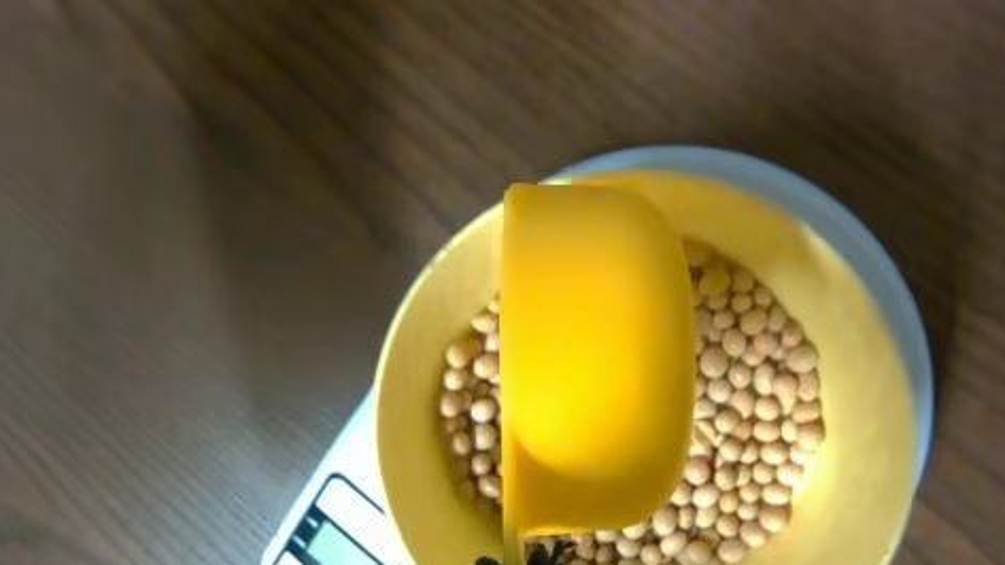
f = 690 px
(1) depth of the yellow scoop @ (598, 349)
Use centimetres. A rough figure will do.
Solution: Around 10 centimetres
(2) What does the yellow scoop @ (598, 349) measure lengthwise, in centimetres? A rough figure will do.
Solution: Around 5 centimetres
